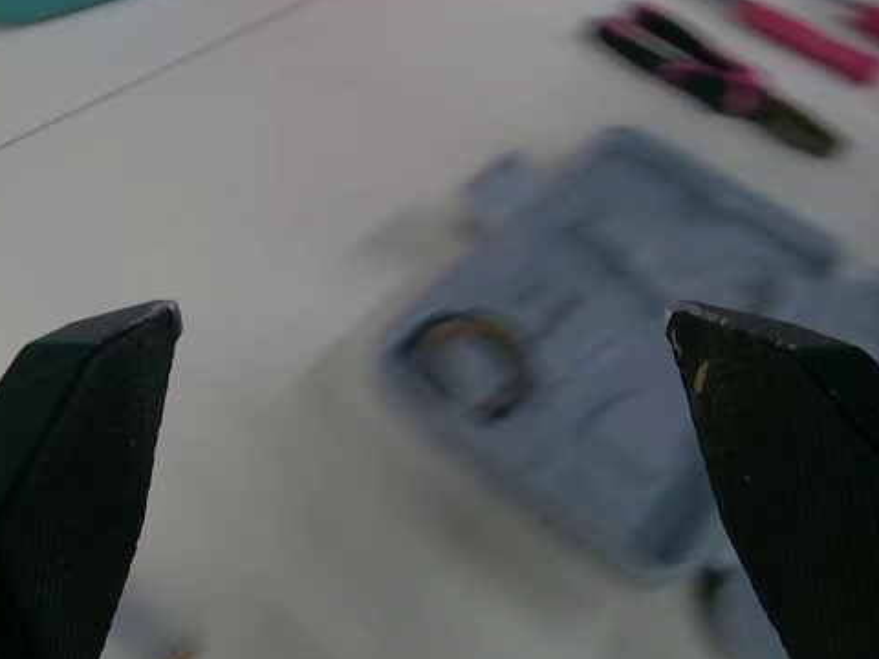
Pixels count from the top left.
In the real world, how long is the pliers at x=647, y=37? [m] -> around 0.147 m
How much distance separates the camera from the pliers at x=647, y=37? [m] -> around 0.426 m
